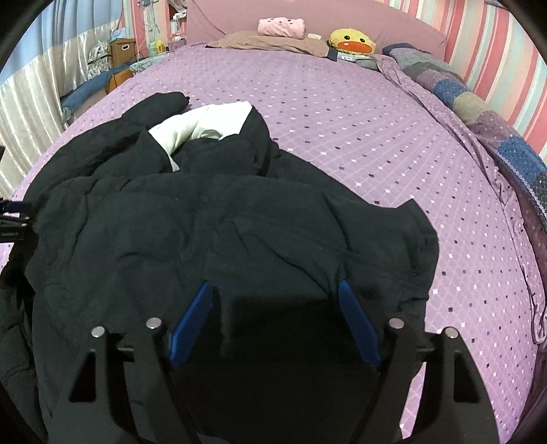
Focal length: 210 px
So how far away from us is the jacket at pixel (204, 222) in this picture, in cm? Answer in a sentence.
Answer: Relative to the camera, the jacket at pixel (204, 222) sits at a depth of 14 centimetres.
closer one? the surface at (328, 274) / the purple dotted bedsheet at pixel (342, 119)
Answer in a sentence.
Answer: Of the surface at (328, 274) and the purple dotted bedsheet at pixel (342, 119), the one in front from the camera's view is the surface at (328, 274).
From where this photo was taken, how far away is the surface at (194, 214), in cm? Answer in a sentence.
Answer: In camera coordinates, the surface at (194, 214) has a depth of 15 centimetres.
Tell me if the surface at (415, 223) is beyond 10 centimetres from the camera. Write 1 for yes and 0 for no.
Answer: 1
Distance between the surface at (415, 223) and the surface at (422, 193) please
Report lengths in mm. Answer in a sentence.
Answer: The distance of the surface at (415, 223) from the surface at (422, 193) is about 211 millimetres.
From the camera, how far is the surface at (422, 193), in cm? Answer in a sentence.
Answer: Measured from the camera, the surface at (422, 193) is 28 centimetres away.
